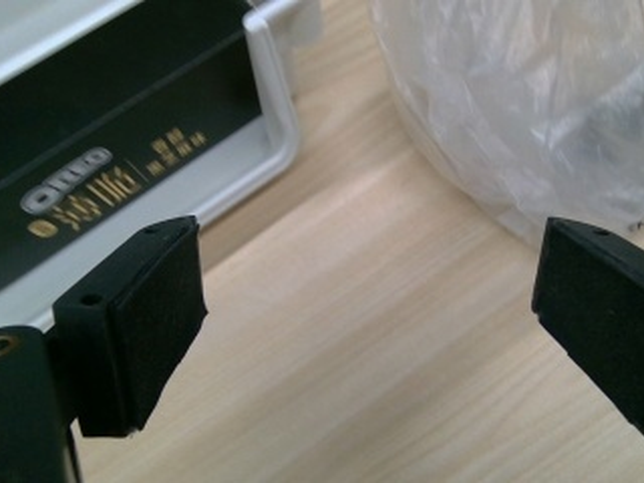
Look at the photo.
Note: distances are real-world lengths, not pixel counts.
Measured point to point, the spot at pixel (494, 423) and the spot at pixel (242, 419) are 10.1 cm apart.
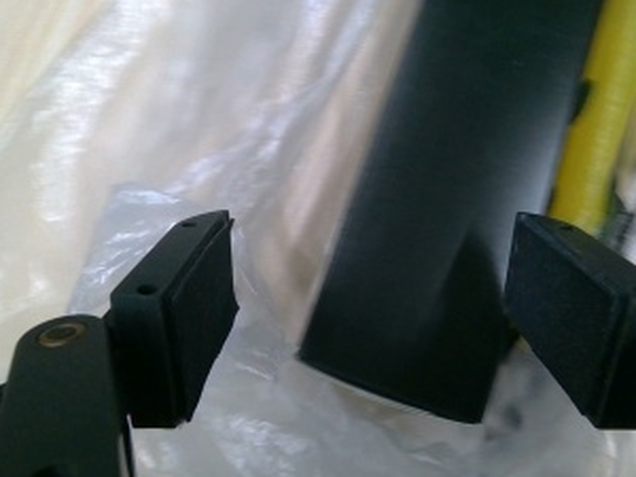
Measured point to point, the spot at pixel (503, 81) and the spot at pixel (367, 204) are 5.7 cm apart.
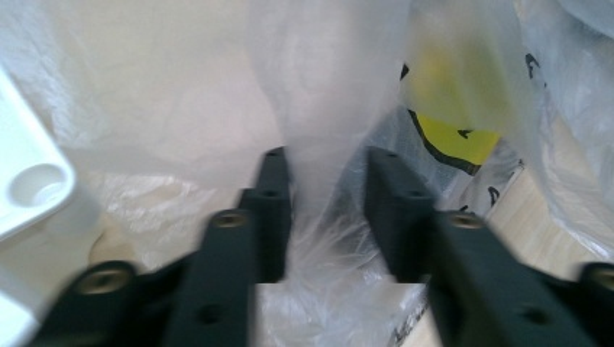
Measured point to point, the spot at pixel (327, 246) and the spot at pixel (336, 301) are 3.0 cm apart.
